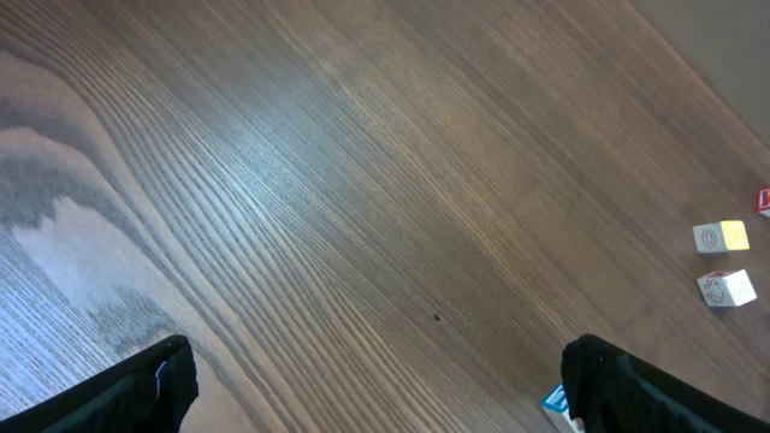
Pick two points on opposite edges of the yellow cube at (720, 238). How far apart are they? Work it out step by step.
Real size ≈ 3.2 cm
Opposite edges: (719, 221), (722, 252)
Size in the image = √((722 - 719)² + (252 - 221)²) = 31 px
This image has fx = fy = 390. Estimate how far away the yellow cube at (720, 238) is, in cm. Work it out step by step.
Depth = focal length · real size / size in the image = 390 · 3.2 / 31 = 40.3 cm
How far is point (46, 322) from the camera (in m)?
0.28
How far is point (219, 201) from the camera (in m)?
0.32
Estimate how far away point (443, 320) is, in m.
0.34
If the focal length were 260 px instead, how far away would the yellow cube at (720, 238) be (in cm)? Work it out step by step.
Depth = focal length · real size / size in the image = 260 · 3.2 / 31 = 26.8 cm
